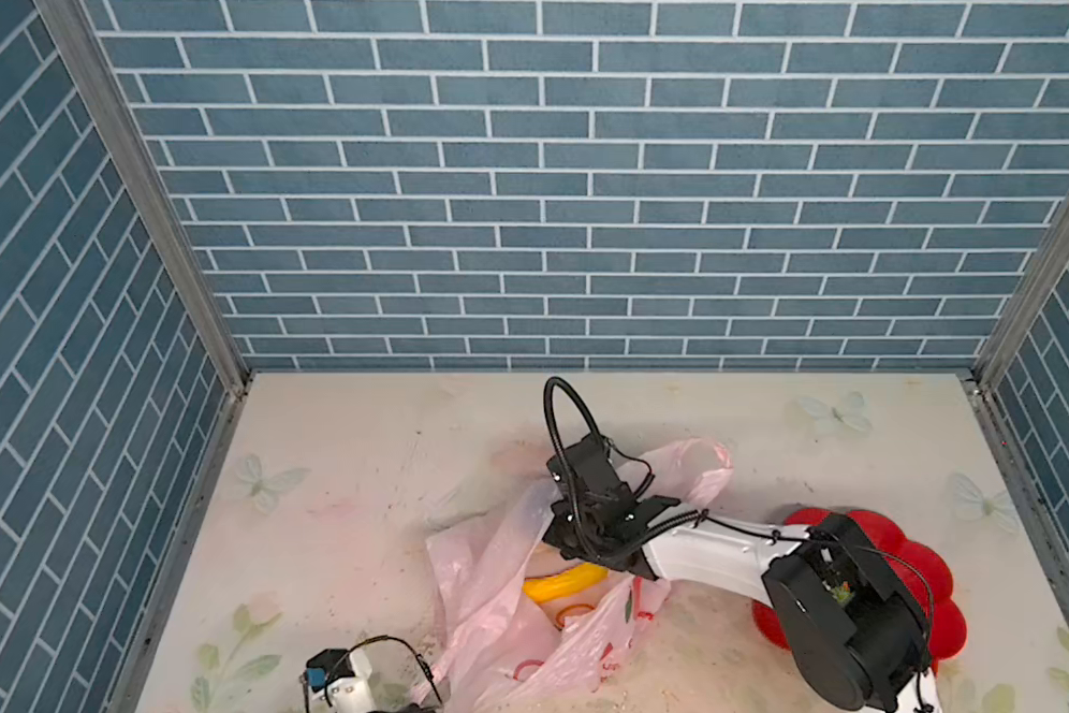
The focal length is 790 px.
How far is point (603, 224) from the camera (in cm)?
106.5
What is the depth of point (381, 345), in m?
1.24
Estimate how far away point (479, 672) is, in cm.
83.9
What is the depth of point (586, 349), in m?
1.25
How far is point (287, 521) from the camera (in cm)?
106.0
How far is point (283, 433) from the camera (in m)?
1.17
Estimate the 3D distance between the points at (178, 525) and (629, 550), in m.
0.70
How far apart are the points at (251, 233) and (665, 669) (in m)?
0.80
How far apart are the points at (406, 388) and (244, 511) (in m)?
0.30
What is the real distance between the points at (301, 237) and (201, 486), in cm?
39.4
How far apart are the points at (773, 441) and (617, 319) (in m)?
0.29
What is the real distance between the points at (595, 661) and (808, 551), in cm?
28.3
